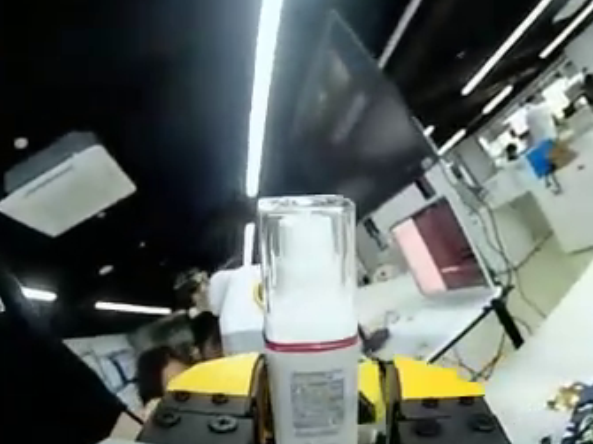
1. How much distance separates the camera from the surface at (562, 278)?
2258 mm from the camera.
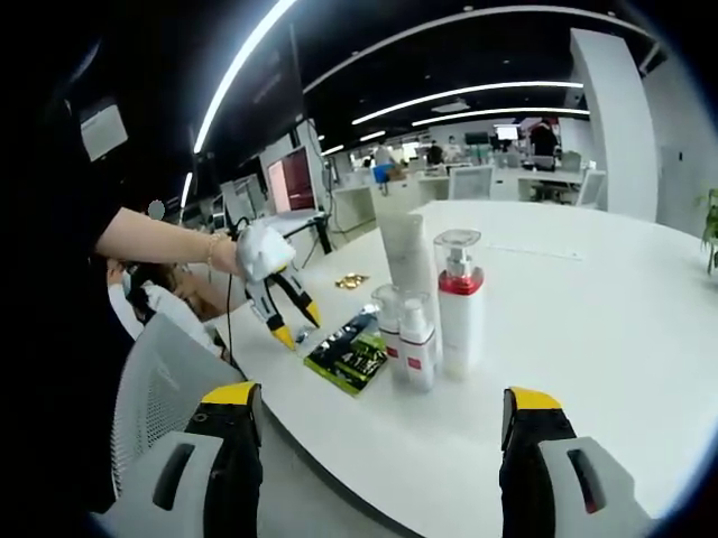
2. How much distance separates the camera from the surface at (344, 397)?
263 mm from the camera.
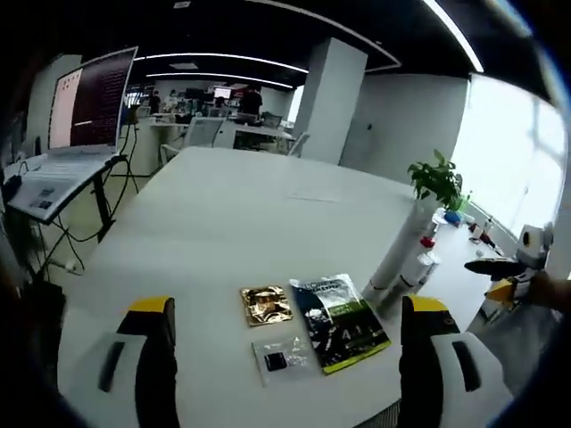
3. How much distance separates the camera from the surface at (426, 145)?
2100 mm from the camera.
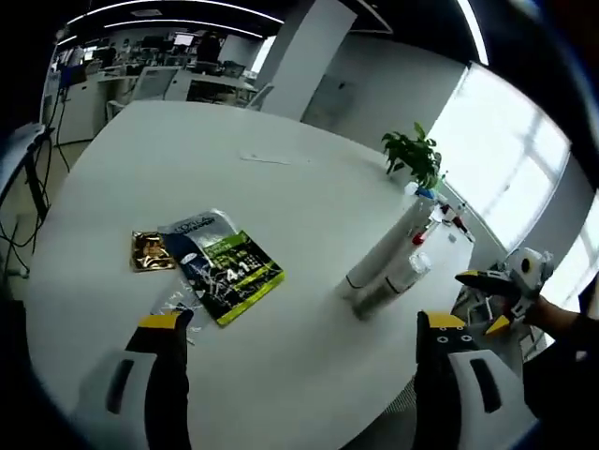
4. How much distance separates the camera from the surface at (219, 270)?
230 mm from the camera.
